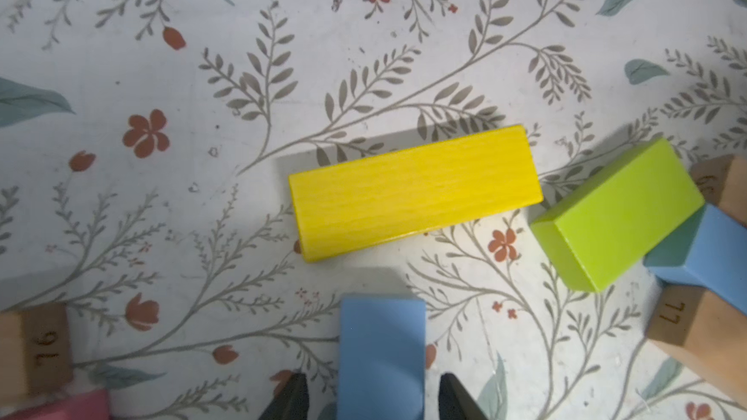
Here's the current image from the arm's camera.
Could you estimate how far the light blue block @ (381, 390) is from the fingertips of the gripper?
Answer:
4 mm
